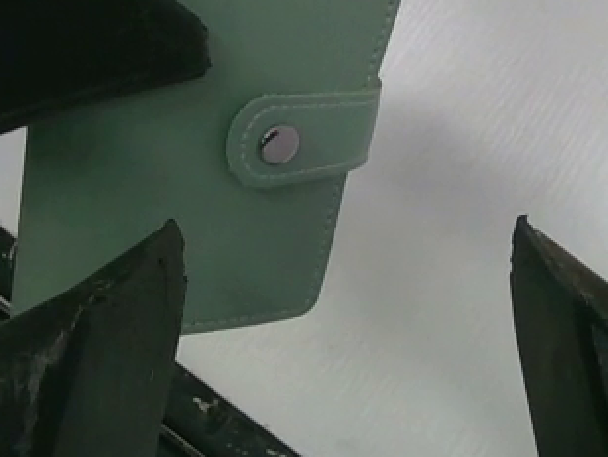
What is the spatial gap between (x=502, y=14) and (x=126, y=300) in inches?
10.75

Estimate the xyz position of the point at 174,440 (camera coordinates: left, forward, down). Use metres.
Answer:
(0.060, 0.384, 0.099)

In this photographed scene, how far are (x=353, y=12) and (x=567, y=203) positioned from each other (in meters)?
0.21

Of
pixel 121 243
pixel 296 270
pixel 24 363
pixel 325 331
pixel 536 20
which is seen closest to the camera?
pixel 24 363

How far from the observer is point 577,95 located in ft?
1.10

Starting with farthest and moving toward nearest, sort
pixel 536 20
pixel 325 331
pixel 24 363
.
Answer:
pixel 325 331 → pixel 536 20 → pixel 24 363

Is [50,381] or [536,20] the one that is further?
[536,20]

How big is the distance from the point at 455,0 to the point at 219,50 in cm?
21.7

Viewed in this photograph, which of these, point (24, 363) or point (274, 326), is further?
point (274, 326)

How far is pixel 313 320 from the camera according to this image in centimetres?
36.5

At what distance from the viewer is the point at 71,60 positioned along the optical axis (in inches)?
5.47

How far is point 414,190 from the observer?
35.2 cm

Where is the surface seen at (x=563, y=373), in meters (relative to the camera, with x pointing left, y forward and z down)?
(-0.036, 0.107, 0.020)

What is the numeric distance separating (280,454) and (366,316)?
77mm

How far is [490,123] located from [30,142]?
0.23 meters

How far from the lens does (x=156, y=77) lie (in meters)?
0.15

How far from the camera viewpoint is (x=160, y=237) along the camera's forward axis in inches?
5.73

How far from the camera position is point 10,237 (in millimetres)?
394

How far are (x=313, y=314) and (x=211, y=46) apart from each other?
8.82 inches

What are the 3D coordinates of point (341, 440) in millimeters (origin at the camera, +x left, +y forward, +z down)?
(-18, 365, 96)

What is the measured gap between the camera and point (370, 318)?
0.36 meters

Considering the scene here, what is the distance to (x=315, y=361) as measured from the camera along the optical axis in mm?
366
